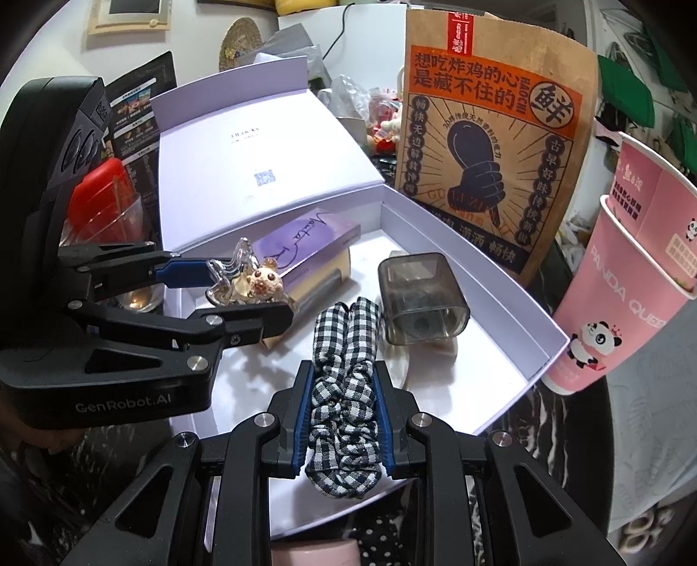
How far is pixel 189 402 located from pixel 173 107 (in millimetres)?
369

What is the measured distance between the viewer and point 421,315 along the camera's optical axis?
129mm

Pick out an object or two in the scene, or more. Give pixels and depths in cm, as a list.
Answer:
- black-and-white checked scrunchie (344, 379): 10.1 cm
- smoky square case (421, 301): 13.1 cm

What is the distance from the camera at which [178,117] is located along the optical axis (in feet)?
0.812

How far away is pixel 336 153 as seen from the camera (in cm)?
25.5

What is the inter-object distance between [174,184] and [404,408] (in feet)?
0.935

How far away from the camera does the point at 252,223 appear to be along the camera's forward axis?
21.8 cm

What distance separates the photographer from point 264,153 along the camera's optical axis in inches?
9.60

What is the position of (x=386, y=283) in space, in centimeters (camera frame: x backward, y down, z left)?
(-14.5, -0.8, -2.3)

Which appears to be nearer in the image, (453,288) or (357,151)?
(453,288)

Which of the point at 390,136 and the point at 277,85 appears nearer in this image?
the point at 277,85

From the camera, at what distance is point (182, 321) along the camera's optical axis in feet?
0.286

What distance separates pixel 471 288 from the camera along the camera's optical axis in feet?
0.629

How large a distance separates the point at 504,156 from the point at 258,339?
0.207 meters

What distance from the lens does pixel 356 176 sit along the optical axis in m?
0.247

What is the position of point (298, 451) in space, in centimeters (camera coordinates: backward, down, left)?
(-6.8, 4.5, 1.3)

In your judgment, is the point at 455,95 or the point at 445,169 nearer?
the point at 455,95

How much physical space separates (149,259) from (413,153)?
22.1 centimetres
